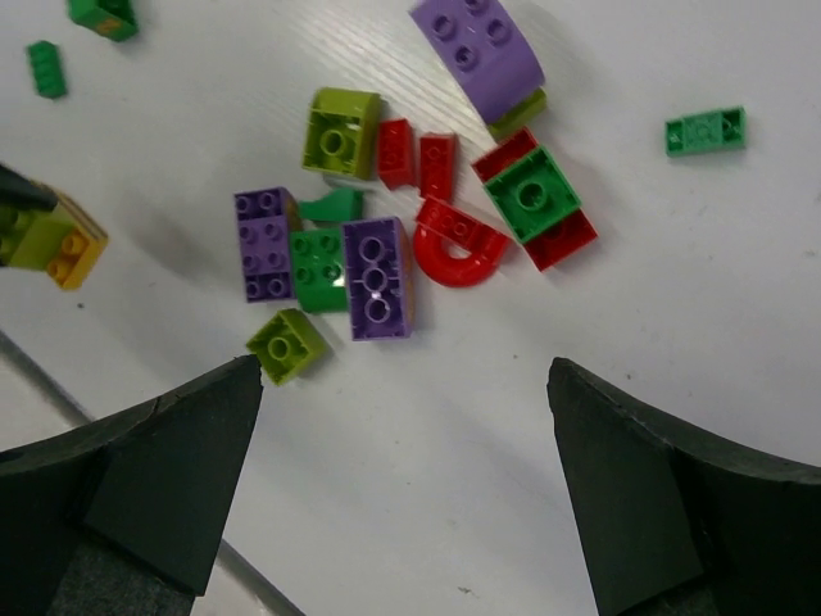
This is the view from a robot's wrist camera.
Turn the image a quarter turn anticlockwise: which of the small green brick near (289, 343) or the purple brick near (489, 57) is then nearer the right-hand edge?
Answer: The small green brick
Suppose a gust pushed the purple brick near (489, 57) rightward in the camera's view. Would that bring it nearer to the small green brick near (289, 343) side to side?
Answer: No
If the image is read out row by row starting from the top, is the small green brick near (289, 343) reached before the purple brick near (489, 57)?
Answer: No
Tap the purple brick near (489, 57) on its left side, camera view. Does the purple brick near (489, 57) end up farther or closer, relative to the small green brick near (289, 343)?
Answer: Farther
